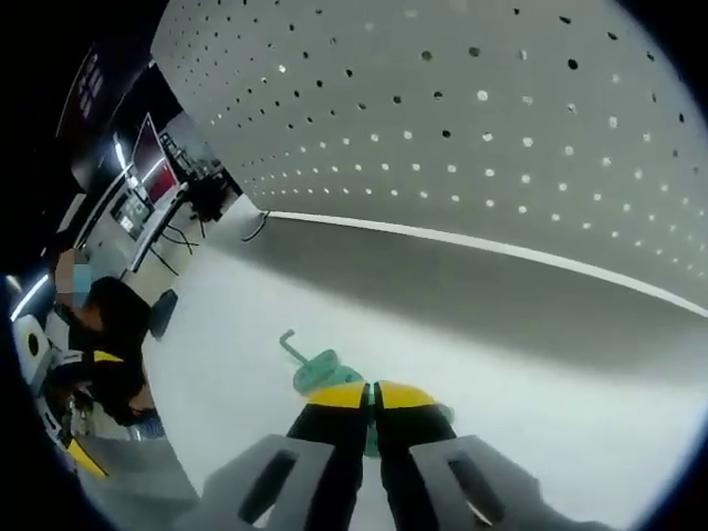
[INFO] closer: point [422, 210] or point [537, 207]: point [537, 207]
[INFO] the hooks at [321, 371] z distance from camera: 0.164m
[INFO] closer to viewer point [271, 92] vs point [252, 276]: point [271, 92]
